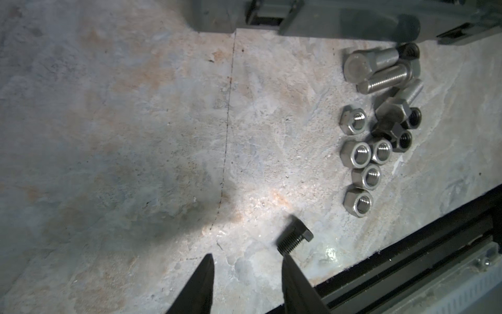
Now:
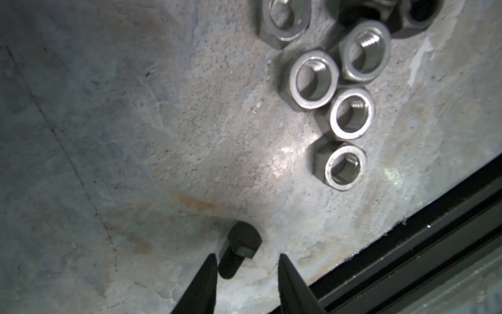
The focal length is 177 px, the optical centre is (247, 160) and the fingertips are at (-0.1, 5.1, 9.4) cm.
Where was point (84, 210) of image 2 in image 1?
[215, 178]
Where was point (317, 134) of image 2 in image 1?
[350, 182]
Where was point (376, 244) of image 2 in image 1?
[362, 263]
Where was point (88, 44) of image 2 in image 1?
[267, 95]
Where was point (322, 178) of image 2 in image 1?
[348, 207]
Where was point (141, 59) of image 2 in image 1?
[287, 111]
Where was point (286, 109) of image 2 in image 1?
[340, 163]
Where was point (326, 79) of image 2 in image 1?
[364, 156]
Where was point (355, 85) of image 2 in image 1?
[375, 164]
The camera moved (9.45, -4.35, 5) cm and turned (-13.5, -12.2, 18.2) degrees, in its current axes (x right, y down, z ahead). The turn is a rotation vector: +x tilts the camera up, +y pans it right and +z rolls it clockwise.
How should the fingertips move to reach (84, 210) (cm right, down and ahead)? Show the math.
Match in image 1: (215, 178)
Lens distortion: small
With the camera's turn undone = (215, 178) rotated by (13.5, 12.2, -18.2) degrees = (253, 140)
Disparity in x = 253 - 84 = 169 px
Pixels from centre = 253 - 247 = 6 px
Depth = (focal length × move right - pixels from centre × move ahead) / disparity = (177 × 9.45 - 6 × 5) / 169 = (1672.65 - 30) / 169 = 1642.65 / 169 = 9.7 cm
Right of the camera ≈ -9.0 cm
Down from the camera ≈ 2.6 cm
From the fingertips = (right, down, depth) - fingertips = (-9.0, 2.6, 9.7) - (-0.1, 5.1, 9.4) = (-8.9, -2.5, 0.3) cm
Between the fingers? no
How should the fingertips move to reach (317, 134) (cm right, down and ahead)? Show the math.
Match in image 1: (350, 182)
Lens distortion: small
With the camera's turn undone = (350, 182) rotated by (13.5, 12.2, -18.2) degrees = (406, 94)
Disparity in x = 406 - 317 = 89 px
Pixels from centre = 406 - 247 = 159 px
Depth = (focal length × move right - pixels from centre × move ahead) / disparity = (177 × 9.45 - 159 × 5) / 89 = (1672.65 - 795) / 89 = 877.65 / 89 = 9.9 cm
Right of the camera = (x - centre x) × depth / focal length = (317 - 247) × 9.9 / 177 = 3.9 cm
Down from the camera = (y - centre y) × depth / focal length = (134 - 160) × 9.9 / 177 = -1.5 cm
From the fingertips = (right, down, depth) - fingertips = (3.9, -1.5, 9.9) - (-0.1, 5.1, 9.4) = (4.0, -6.6, 0.5) cm
Between the fingers? no
